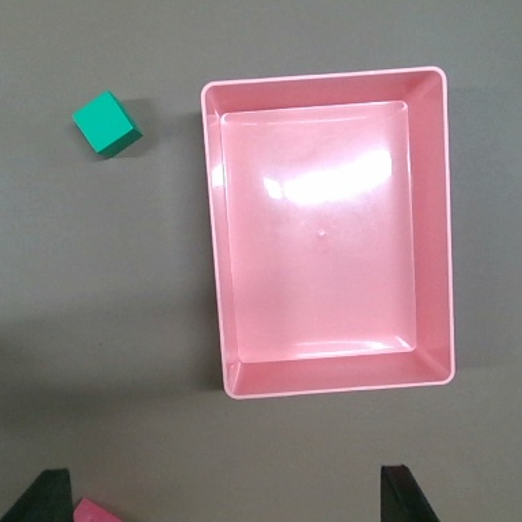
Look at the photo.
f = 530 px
Does the green cube located at <105, 124> measure wider than 100 millimeters? True or false? False.
Which horizontal direction in the frame leads the green cube located at <105, 124> to the pink bin located at <329, 165>? Right.
